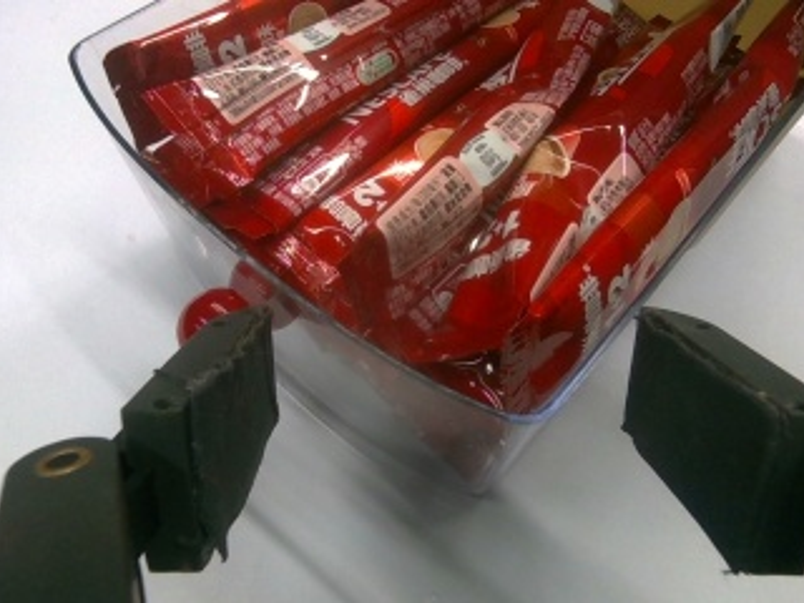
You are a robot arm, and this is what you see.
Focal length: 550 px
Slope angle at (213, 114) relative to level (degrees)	21 deg
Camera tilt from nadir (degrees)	38 deg
